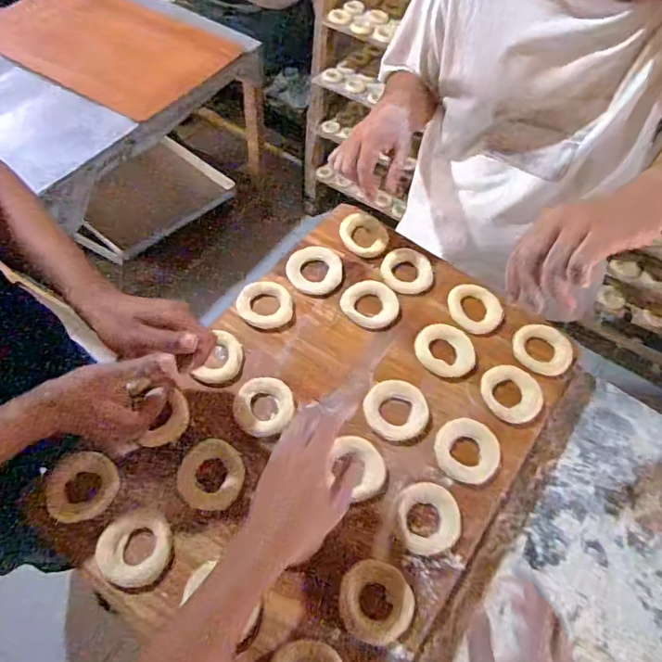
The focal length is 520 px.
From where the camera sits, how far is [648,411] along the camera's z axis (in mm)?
761

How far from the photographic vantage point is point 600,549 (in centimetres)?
64.6

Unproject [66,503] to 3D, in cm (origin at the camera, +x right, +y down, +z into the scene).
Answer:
(-29.6, 19.3, 58.0)

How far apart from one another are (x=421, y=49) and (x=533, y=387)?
0.554 meters

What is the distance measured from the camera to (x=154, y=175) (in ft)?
5.679

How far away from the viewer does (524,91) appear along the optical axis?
76.0cm

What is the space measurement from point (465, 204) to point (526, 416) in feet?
1.338

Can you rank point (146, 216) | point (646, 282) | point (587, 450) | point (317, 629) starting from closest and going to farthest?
point (317, 629), point (587, 450), point (646, 282), point (146, 216)

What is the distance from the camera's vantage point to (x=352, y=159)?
72.7 centimetres

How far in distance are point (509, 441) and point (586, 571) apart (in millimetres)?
176

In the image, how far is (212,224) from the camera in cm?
199.7

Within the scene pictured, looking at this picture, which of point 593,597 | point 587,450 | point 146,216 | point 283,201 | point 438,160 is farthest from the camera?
point 283,201

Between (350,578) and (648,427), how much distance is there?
19.37 inches

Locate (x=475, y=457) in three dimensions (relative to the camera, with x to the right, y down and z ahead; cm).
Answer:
(17.7, 15.5, 63.6)

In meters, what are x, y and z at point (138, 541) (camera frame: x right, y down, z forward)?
(-0.206, 0.225, 0.556)

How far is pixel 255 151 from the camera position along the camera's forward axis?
1902mm

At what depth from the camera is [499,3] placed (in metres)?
0.703

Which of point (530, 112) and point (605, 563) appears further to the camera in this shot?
point (530, 112)

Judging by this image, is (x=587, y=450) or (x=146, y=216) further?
(x=146, y=216)

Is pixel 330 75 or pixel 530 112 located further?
pixel 330 75

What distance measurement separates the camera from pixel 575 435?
729 mm

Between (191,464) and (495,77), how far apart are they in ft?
2.256

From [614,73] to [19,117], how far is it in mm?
1324
